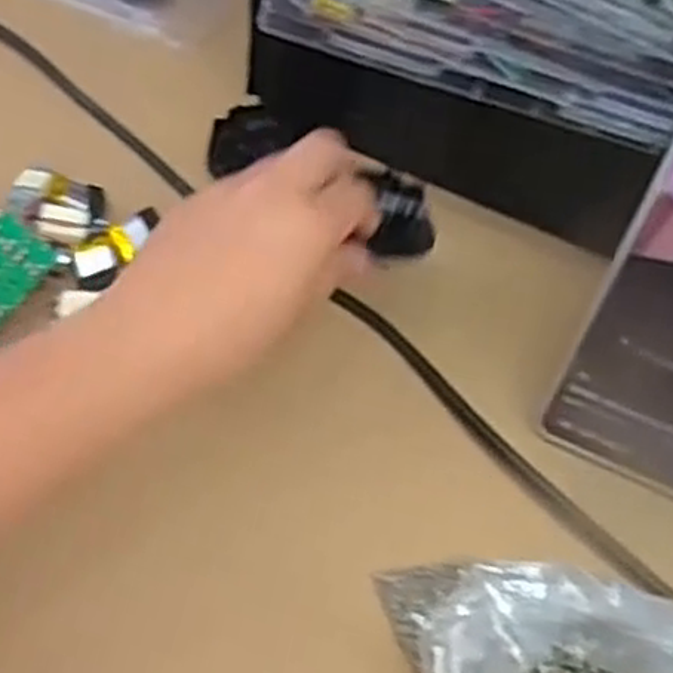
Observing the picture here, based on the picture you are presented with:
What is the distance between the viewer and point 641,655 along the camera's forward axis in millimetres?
419

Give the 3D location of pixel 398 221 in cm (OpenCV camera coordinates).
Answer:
(2.5, -5.0, 46.6)

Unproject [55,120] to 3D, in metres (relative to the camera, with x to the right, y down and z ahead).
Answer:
(-0.159, -0.122, 0.572)

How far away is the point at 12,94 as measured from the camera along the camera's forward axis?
1.883 ft

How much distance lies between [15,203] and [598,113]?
27.6 centimetres

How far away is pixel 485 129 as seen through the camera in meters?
0.598

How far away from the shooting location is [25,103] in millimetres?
572

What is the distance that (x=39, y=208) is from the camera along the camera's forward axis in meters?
0.514

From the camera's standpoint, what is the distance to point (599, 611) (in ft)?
1.364

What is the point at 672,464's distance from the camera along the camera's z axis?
0.478 metres

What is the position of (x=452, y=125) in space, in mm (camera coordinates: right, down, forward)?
(62, -117, 599)

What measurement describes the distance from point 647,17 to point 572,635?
248mm

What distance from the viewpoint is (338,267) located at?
1.509ft

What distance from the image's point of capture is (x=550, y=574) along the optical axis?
0.421m
